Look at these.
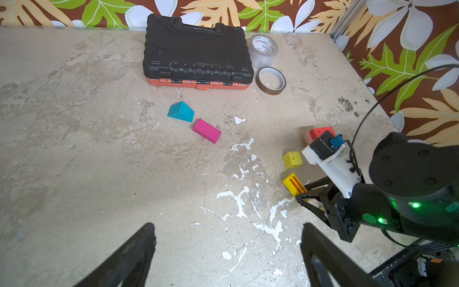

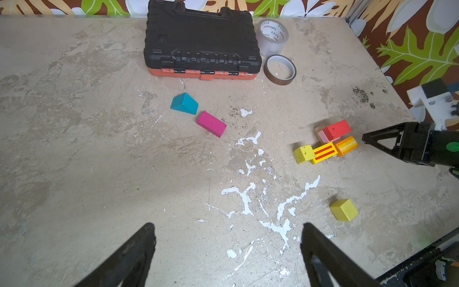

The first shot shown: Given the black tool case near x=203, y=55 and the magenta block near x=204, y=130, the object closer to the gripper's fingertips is the magenta block.
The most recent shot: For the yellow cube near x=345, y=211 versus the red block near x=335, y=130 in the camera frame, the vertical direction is down.
